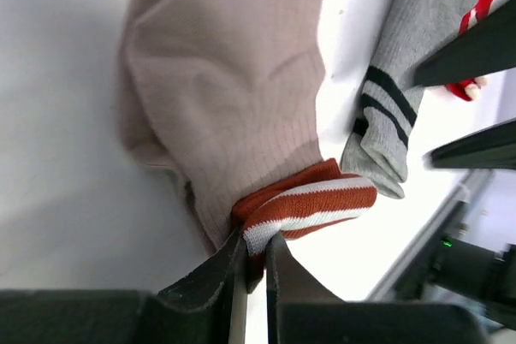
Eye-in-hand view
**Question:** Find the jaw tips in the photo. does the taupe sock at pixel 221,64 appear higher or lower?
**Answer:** higher

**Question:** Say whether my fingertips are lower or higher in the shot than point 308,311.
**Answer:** higher

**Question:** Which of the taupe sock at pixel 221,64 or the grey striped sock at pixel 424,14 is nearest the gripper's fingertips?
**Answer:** the taupe sock

